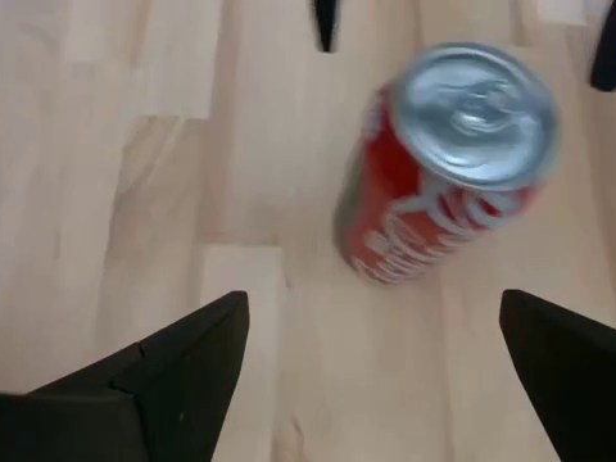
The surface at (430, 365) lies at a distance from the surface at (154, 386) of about 18.5 cm.
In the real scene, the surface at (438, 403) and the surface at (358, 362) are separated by 4.7 cm, point to point.
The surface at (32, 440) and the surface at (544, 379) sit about 8.9 cm from each other.
